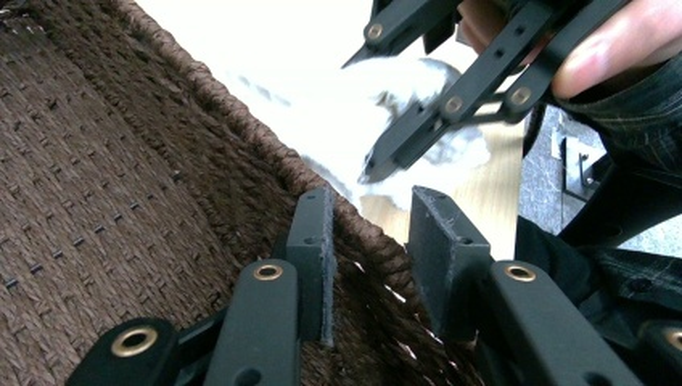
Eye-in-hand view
i need the depth for pixel 420,275
Approximately 9cm

Depth to pixel 454,232, please.
Approximately 7cm

Looking at this photo, what's the depth of pixel 139,114?
Approximately 22cm

